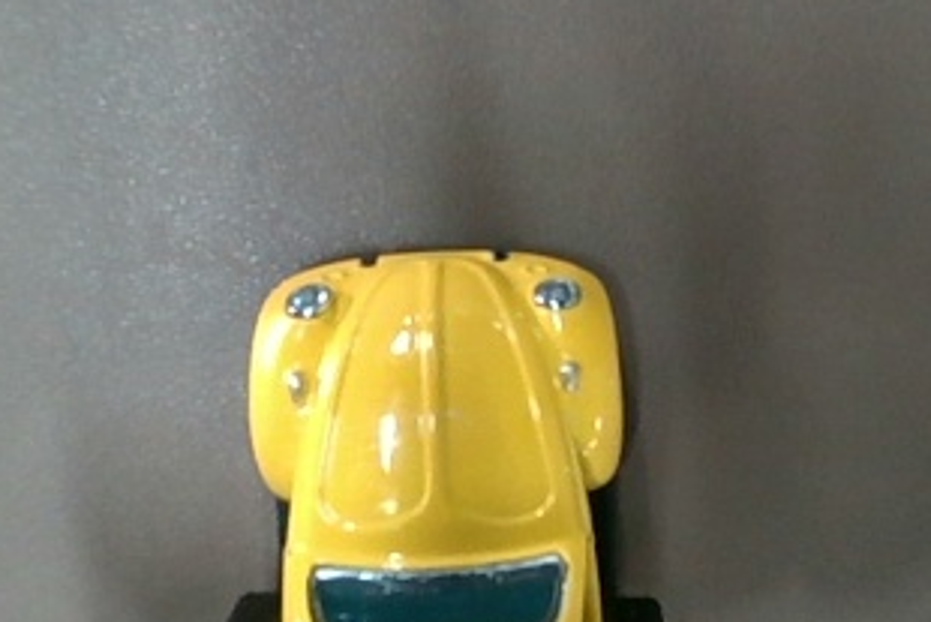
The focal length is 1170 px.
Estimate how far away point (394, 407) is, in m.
0.135
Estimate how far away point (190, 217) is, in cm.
15.9
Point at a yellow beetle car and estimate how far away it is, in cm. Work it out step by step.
Location: (433, 392)
Endpoints: (283, 588), (599, 588)
Size in the image = 599 - 283 = 316 px
Physical size: about 3.6 cm
Depth = focal length * physical size / size in the image = 1170 * 3.6 / 316 = 13.3 cm
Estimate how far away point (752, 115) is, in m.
0.160
